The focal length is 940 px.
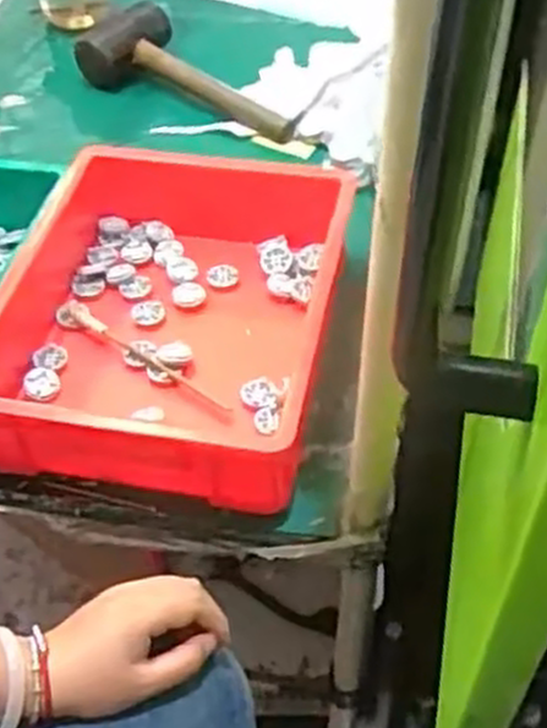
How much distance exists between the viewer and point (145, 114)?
1.149 metres

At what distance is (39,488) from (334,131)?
1.760 ft

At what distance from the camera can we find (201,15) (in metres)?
1.325

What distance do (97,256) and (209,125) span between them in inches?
10.03

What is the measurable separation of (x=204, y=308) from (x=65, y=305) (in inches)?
5.17

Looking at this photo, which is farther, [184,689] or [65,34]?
[65,34]

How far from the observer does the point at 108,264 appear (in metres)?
0.928

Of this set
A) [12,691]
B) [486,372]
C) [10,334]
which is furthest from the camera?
[10,334]

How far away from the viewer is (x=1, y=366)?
0.813 meters

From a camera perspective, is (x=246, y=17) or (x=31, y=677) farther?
(x=246, y=17)

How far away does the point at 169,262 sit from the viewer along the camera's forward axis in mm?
923

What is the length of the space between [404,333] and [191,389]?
44.3cm

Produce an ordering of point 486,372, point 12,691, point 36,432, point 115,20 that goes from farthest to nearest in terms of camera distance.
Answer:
point 115,20, point 36,432, point 12,691, point 486,372

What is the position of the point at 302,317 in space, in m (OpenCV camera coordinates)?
(0.026, -0.041, 0.852)

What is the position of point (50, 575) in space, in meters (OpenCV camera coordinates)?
(-0.247, 0.235, 1.025)

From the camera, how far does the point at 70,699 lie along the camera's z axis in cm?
56.6

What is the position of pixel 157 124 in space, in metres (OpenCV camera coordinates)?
(-0.140, -0.287, 1.137)

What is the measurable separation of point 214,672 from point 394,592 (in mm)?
885

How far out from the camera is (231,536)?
717 mm

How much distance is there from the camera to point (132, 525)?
74.7cm

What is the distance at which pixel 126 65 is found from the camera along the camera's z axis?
3.873ft

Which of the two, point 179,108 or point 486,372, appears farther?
point 179,108

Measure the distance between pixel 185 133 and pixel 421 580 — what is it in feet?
2.459
